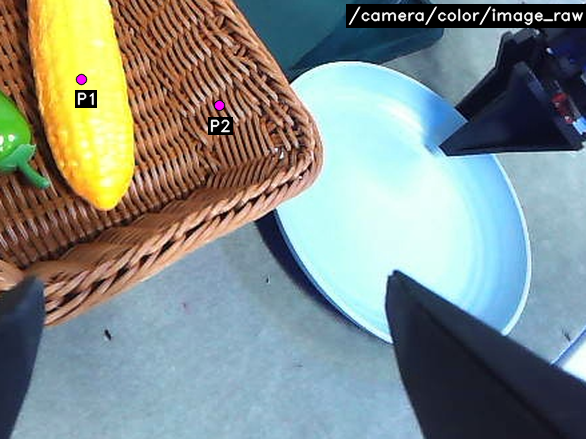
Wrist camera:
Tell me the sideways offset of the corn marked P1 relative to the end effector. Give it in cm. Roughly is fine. 7 cm to the left.
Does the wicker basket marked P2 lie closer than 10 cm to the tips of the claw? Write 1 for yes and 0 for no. 0
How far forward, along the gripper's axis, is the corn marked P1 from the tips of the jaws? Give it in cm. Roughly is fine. Approx. 18 cm.
